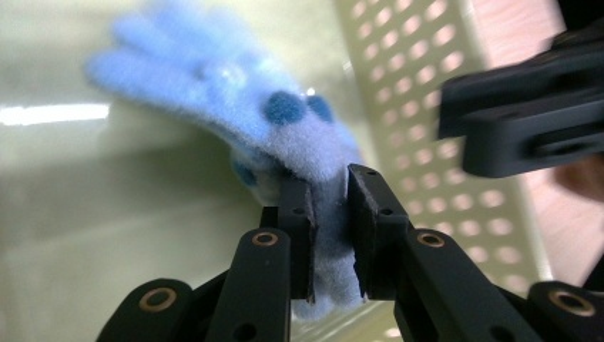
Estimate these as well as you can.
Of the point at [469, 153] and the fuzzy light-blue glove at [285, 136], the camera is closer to the fuzzy light-blue glove at [285, 136].
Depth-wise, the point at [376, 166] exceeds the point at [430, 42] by 4.3 centimetres.
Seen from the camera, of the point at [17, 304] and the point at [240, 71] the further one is the point at [17, 304].
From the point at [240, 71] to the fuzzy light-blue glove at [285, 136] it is 2.3 centimetres.
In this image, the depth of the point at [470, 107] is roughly 12.1 centimetres.
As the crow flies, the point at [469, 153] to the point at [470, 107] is 2.6 centimetres.
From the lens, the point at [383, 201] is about 6.8 centimetres away.
